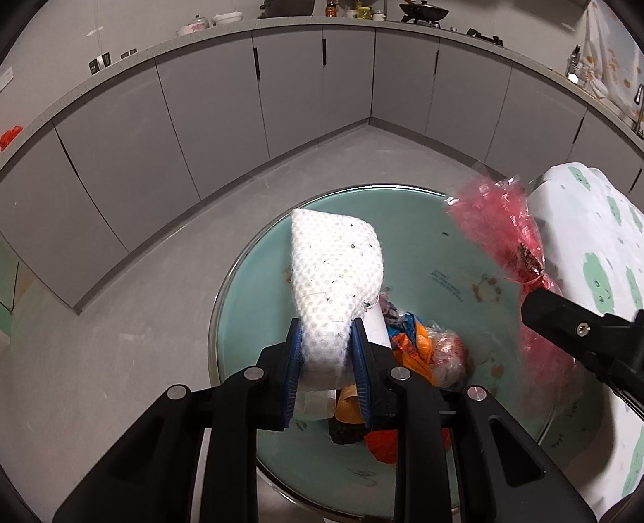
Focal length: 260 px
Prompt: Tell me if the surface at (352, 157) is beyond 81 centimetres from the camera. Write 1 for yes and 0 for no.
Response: 1

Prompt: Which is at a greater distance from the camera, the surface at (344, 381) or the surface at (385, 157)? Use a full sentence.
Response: Out of the surface at (344, 381) and the surface at (385, 157), the one further from the camera is the surface at (385, 157).

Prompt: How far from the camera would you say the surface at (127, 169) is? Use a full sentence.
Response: Measured from the camera, the surface at (127, 169) is 65.4 centimetres away.

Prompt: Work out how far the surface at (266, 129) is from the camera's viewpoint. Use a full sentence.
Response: The camera is separated from the surface at (266, 129) by 102.1 centimetres.

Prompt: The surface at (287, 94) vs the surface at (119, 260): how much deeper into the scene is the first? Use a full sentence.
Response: From the viewpoint, the surface at (287, 94) is farther than the surface at (119, 260) by approximately 16.8 centimetres.

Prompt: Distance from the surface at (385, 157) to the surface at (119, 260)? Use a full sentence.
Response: The distance of the surface at (119, 260) from the surface at (385, 157) is about 140.1 centimetres.

